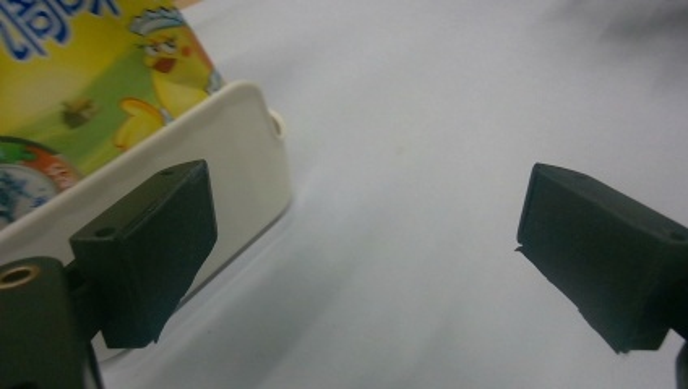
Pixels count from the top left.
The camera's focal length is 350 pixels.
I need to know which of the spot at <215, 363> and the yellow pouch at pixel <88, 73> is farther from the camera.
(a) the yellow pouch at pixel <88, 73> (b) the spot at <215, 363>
(b)
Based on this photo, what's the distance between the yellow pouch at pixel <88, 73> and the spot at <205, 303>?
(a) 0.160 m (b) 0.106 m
(b)
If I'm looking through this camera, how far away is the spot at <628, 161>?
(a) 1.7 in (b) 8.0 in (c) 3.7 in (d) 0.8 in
(b)
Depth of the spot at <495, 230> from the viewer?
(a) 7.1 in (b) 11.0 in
(a)
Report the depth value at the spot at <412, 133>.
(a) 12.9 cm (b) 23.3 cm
(b)
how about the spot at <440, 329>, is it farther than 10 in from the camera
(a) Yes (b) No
(b)
